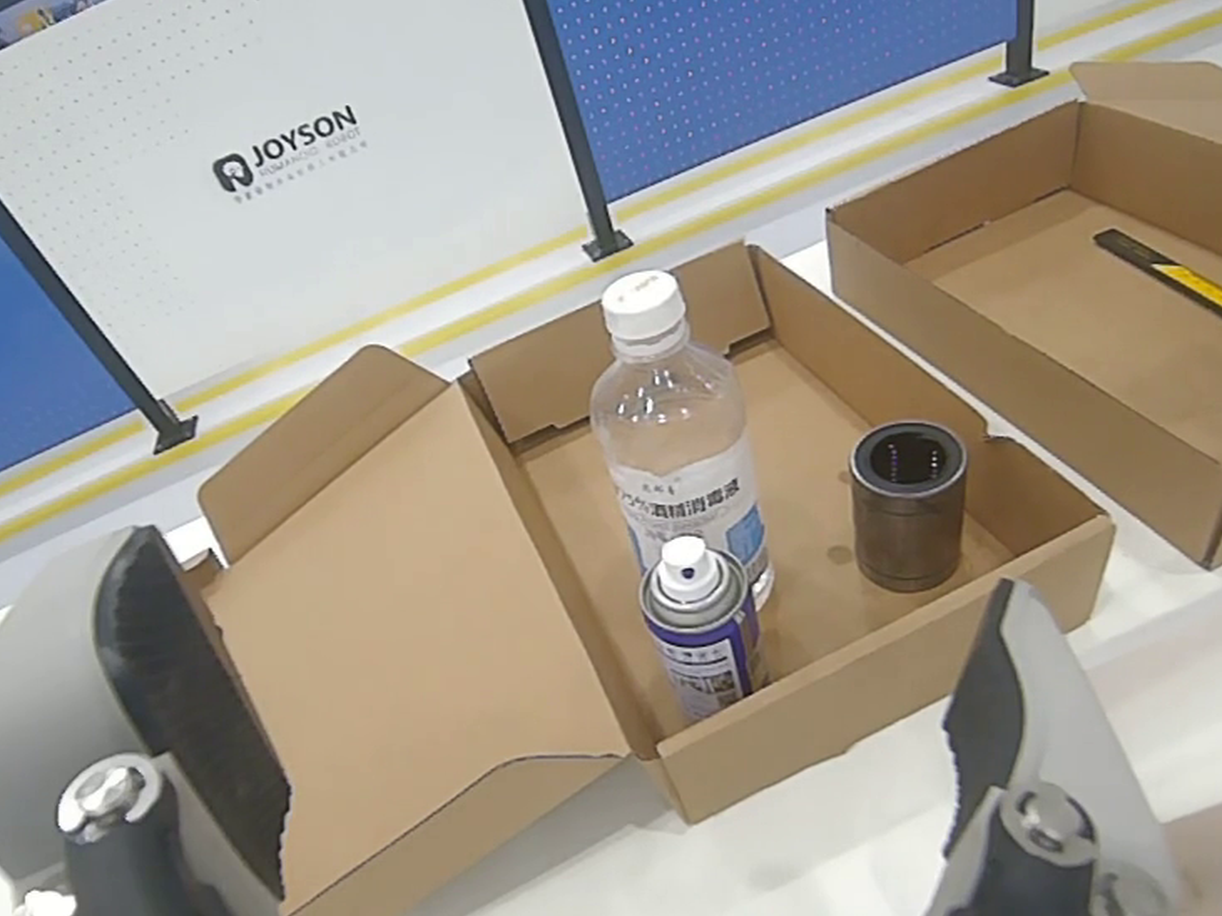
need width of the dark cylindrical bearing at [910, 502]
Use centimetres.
4.8 cm

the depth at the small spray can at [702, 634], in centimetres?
30.6 cm

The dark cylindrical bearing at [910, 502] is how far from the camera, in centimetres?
35.1 cm

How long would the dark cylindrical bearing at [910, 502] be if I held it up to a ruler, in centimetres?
8.3 cm

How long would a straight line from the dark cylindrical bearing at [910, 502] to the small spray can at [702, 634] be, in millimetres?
120 mm

